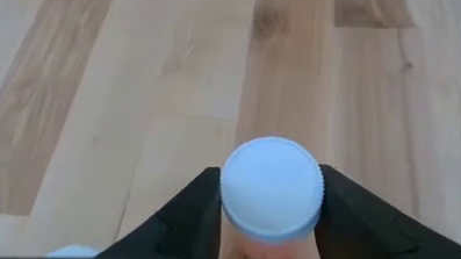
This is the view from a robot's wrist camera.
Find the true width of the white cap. 0.025 m
